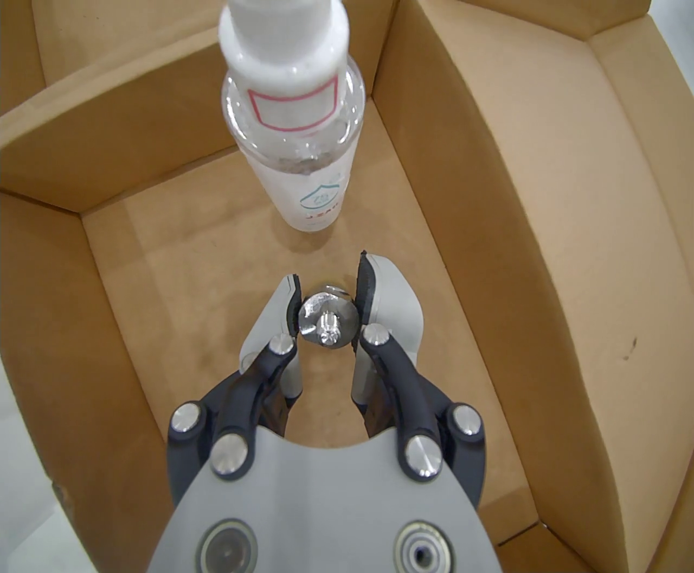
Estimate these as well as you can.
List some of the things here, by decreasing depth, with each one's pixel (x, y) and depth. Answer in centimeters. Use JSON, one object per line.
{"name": "brown cardboard box", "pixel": [530, 184], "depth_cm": 10.4}
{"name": "clear plastic bottle", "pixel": [293, 97], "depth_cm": 5.3}

